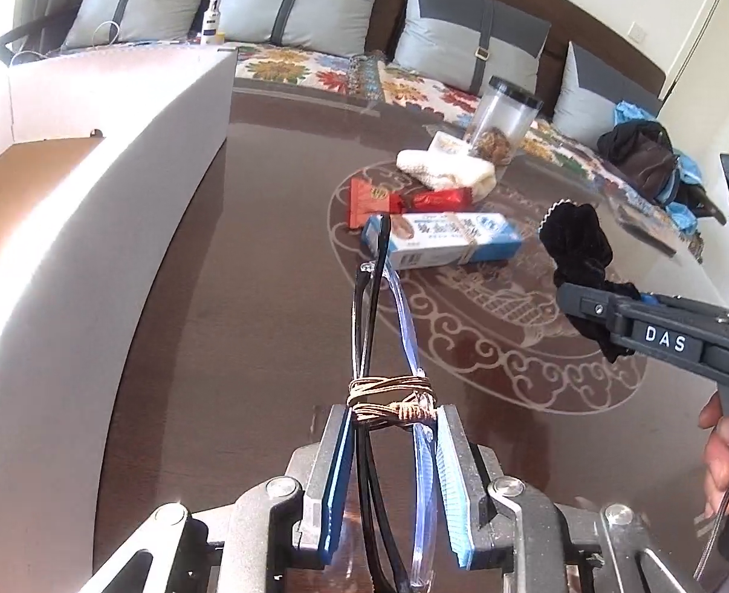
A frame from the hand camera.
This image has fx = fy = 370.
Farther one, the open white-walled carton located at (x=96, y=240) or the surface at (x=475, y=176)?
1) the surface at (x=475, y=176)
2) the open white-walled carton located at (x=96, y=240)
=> 1
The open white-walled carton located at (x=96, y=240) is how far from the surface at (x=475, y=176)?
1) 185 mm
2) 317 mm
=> 2
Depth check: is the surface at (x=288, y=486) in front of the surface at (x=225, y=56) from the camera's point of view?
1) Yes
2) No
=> 1
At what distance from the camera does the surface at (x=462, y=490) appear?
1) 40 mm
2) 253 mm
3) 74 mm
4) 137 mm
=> 3
